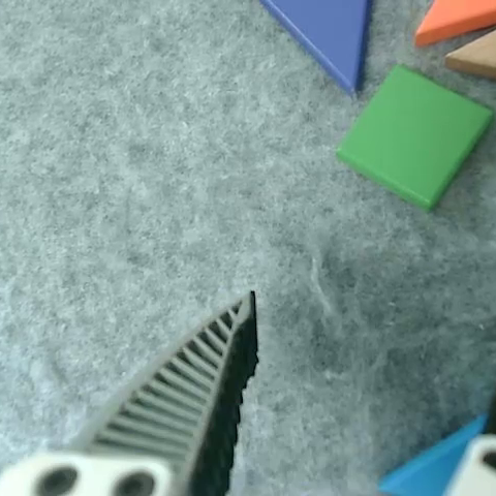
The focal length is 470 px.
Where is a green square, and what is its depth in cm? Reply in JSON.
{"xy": [409, 142], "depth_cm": 14.3}
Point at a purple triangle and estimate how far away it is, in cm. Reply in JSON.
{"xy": [329, 26], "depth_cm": 15.7}
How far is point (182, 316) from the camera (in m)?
0.162
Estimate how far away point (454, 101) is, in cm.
14.2
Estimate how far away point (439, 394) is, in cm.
13.8
